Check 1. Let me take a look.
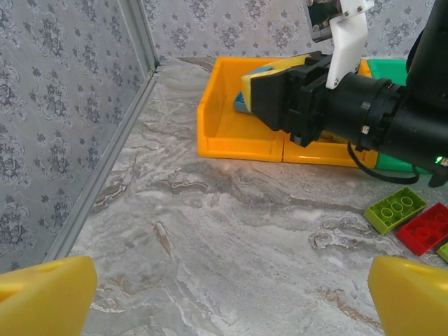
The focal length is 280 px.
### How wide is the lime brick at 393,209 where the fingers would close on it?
That'd be about 3.6 centimeters.

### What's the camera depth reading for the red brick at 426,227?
The camera is 30.6 centimeters from the red brick at 426,227.

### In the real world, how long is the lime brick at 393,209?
Looks like 6.9 centimeters.

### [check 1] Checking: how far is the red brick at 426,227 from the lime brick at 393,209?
3.9 centimeters

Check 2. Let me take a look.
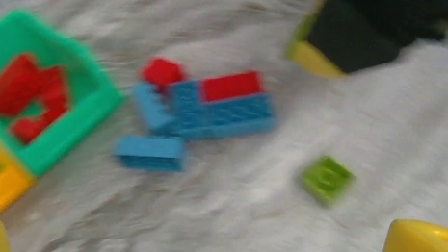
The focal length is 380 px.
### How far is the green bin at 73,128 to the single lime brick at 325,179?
24.2 centimeters or so.

